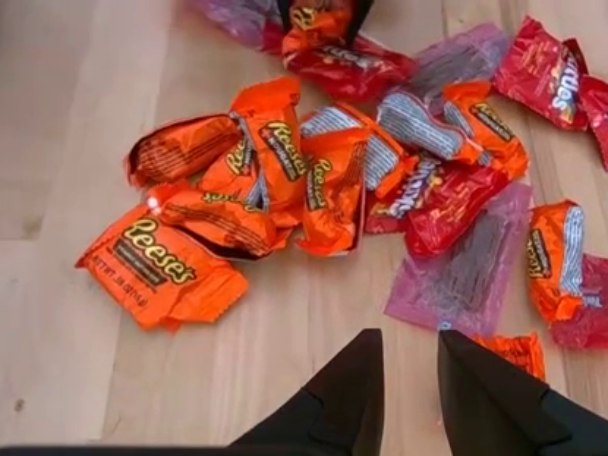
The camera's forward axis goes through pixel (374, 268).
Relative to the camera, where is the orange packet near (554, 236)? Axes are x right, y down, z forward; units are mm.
(103, -18, 270)

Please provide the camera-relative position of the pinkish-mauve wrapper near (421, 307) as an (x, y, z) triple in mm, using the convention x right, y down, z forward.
(26, 21, 263)

